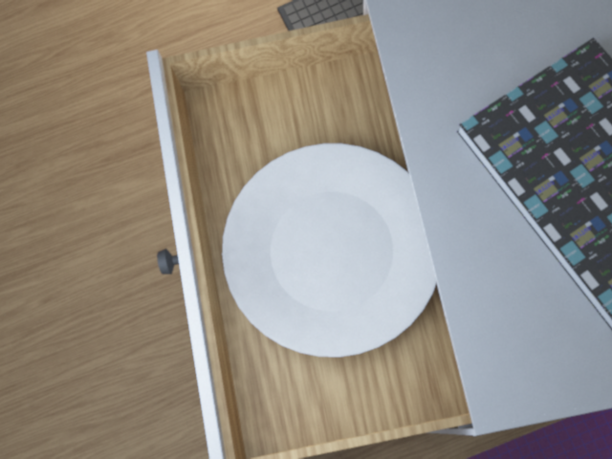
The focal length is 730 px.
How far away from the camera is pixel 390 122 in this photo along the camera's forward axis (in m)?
0.829

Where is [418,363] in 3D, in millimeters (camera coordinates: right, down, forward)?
(116, 138, 758)

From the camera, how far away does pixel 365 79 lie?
0.845m

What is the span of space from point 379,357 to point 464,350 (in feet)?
0.394

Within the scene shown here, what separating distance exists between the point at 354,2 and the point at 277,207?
639 mm

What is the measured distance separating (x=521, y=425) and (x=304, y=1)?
90.2cm

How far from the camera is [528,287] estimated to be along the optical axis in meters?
0.677

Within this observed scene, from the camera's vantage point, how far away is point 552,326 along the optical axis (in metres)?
0.666

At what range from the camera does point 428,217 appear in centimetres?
70.0

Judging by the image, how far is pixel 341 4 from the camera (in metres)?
1.305

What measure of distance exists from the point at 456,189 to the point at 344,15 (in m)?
0.688

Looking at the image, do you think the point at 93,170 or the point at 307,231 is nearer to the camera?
the point at 307,231

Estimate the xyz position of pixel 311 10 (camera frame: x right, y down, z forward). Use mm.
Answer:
(9, -388, 1305)

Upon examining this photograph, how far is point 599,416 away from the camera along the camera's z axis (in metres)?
1.909

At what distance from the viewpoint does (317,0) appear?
131.0 cm

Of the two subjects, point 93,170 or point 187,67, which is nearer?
point 187,67

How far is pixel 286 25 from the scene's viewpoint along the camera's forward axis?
51.42 inches

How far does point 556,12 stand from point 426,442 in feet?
2.171

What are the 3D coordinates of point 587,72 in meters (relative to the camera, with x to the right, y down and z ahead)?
(0.271, -0.151, 0.710)

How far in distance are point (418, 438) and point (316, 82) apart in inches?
22.88
